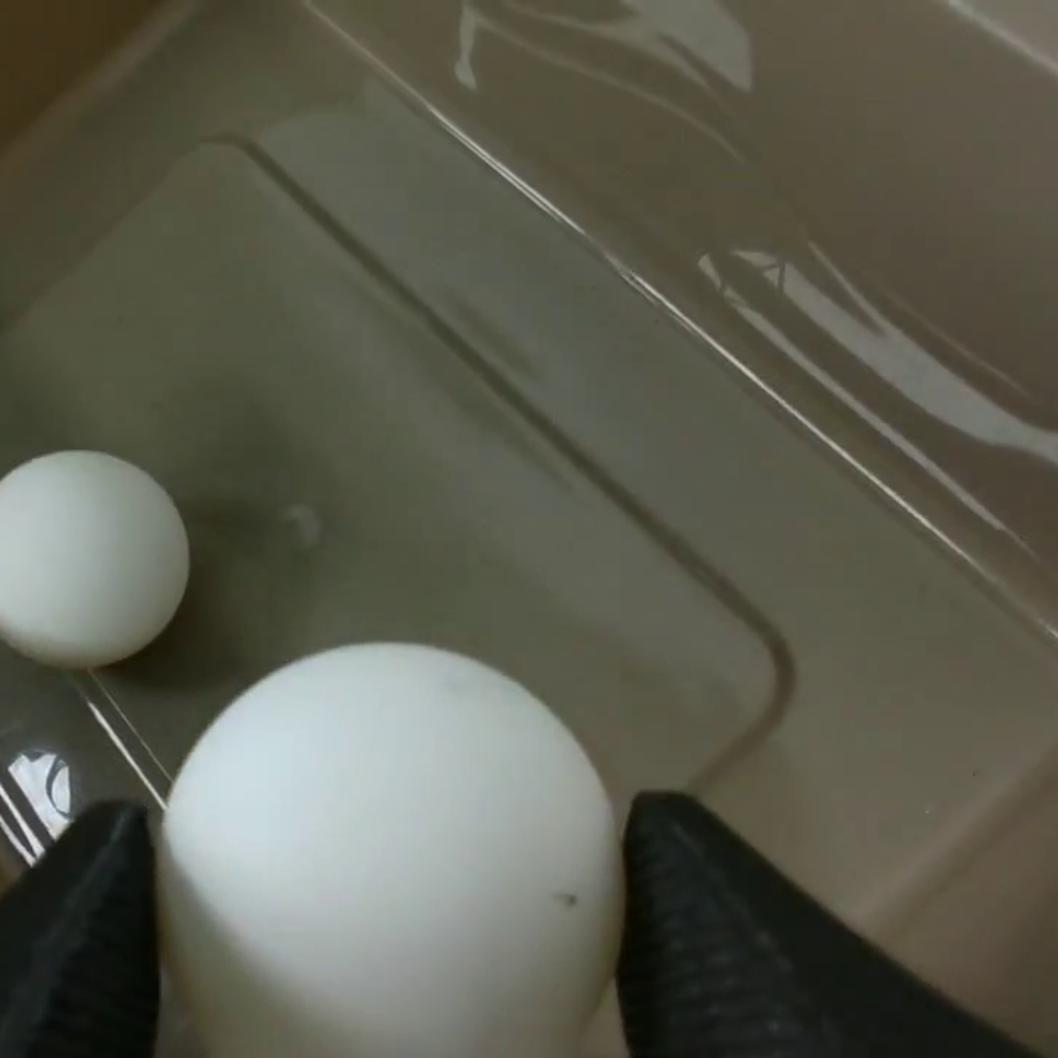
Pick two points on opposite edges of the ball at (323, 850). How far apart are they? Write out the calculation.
Actual size: about 3.7 cm
Edges: (159, 850), (619, 850)
Size in pixels = 619 - 159 = 460 px
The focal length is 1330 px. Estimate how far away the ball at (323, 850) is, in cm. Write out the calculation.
Depth = focal length * actual size / size in pixels = 1330 * 3.7 / 460 = 10.7 cm
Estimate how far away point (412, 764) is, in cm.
10.3
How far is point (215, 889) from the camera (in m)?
0.10
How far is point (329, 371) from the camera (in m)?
0.27
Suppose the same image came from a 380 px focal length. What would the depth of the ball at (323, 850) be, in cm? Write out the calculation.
Depth = focal length * actual size / size in pixels = 380 * 3.7 / 460 = 3.1 cm
